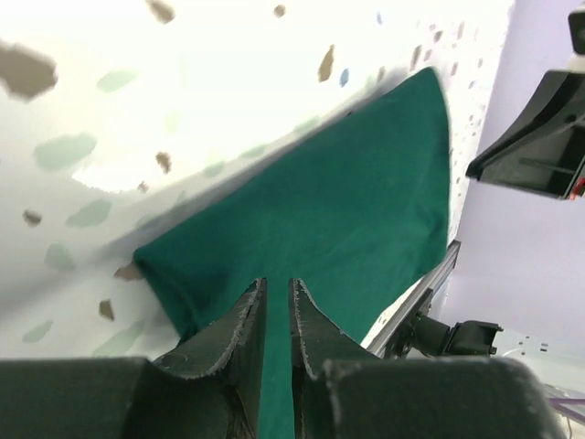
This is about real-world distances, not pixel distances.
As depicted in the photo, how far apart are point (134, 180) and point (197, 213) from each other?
0.110ft

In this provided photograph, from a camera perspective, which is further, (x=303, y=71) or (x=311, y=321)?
(x=303, y=71)

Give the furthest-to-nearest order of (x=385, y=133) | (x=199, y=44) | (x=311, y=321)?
(x=385, y=133) → (x=199, y=44) → (x=311, y=321)

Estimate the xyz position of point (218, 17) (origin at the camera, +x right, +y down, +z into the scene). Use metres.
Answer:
(-0.036, -0.092, 0.159)

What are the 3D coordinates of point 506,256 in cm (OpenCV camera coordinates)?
(46.6, 7.6, 79.0)

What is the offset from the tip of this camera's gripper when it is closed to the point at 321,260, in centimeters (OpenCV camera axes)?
(2.3, 0.1, 9.0)

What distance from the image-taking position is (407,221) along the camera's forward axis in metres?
0.316

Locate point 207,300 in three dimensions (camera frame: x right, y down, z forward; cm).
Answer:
(-4.3, 3.7, 17.1)

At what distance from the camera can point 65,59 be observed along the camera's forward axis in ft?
0.385

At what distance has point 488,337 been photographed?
567 mm

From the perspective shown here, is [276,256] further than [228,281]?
Yes

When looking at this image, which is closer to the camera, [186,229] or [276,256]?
[186,229]

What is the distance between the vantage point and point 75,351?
0.151 meters

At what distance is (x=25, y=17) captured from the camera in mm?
106

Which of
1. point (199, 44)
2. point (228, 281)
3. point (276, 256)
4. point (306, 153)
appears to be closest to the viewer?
point (199, 44)

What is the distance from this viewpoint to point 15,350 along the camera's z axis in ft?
0.432

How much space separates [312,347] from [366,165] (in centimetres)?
19.0

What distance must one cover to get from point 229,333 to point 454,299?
932mm

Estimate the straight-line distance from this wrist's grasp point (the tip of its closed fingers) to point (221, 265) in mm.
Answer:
39

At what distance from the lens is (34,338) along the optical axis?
13.5 cm

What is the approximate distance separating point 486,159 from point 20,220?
313mm

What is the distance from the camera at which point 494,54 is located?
1.985ft

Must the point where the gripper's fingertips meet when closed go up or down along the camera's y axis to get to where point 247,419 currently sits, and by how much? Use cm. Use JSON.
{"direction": "down", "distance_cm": 2.4}

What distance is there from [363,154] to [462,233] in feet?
2.225

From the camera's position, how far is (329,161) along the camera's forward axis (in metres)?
0.229

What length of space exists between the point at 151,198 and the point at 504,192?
0.769 meters

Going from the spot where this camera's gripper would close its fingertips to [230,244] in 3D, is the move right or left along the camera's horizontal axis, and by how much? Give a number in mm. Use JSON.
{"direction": "left", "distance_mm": 25}
